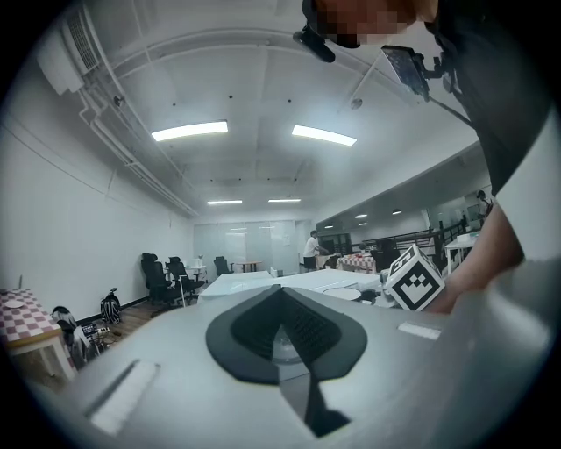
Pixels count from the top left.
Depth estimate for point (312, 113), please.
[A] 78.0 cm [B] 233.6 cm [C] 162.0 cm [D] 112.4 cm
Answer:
[B]
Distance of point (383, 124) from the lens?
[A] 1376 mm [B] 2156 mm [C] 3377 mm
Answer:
[B]
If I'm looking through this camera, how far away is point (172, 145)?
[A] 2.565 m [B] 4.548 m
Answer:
[A]
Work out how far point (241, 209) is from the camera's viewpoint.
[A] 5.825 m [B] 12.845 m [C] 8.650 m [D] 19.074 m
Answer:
[A]
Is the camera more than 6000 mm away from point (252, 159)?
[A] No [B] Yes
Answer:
[A]
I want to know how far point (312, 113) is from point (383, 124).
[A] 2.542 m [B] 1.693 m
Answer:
[B]
